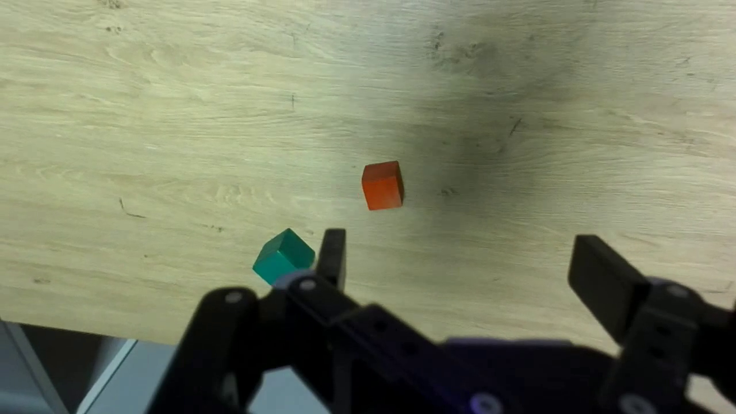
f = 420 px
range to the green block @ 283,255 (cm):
53.2
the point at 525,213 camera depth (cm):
50.8
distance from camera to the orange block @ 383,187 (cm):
47.2
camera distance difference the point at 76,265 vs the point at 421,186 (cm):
13.5
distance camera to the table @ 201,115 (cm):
48.2
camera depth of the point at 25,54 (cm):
46.5
